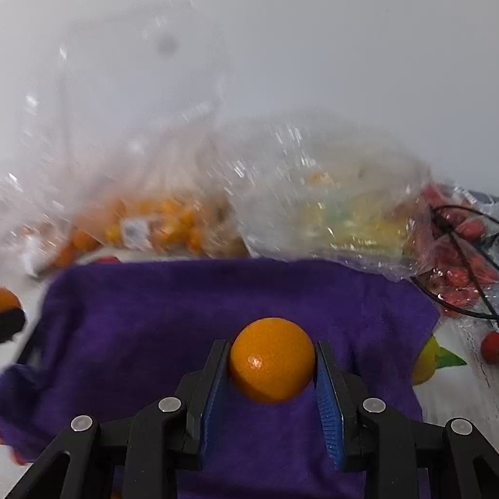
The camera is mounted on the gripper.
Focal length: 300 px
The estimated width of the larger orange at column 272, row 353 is 1.3 inches.
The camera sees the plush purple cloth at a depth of 10.2 inches.
